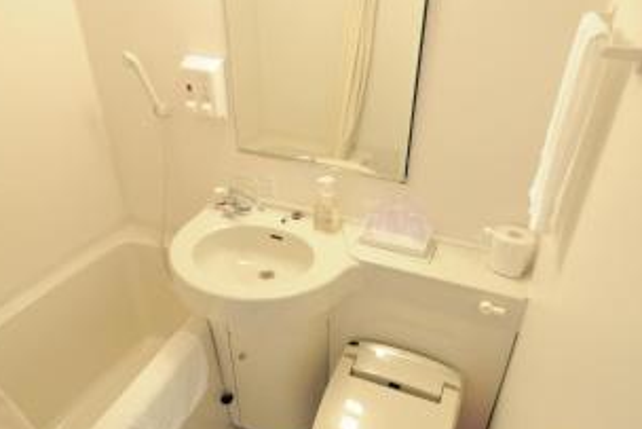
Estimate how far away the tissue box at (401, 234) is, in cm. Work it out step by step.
Endpoints: (363, 222), (433, 238)
Actual span ≈ 22.4 cm
Span in the image = √((433 - 363)² + (238 - 222)²) = 72 px
Focal length ≈ 450 px
Depth = focal length · actual span / span in the image = 450 · 22.4 / 72 = 140.0 cm
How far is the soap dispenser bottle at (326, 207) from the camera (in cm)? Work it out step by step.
Endpoints: (324, 174), (327, 232)
Actual span ≈ 18.1 cm
Span in the image = √((327 - 324)² + (232 - 174)²) = 58 px
Depth = focal length · actual span / span in the image = 450 · 18.1 / 58 = 140.4 cm
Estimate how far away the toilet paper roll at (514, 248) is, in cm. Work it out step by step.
Endpoints: (511, 225), (511, 279)
Actual span ≈ 14.9 cm
Span in the image = 279 - 225 = 54 px
Depth = focal length · actual span / span in the image = 450 · 14.9 / 54 = 124.2 cm
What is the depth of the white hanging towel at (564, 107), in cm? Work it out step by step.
Endpoints: (597, 12), (530, 229)
Actual span ≈ 39.7 cm
Span in the image = √((597 - 530)² + (229 - 12)²) = 227 px
Depth = focal length · actual span / span in the image = 450 · 39.7 / 227 = 78.7 cm
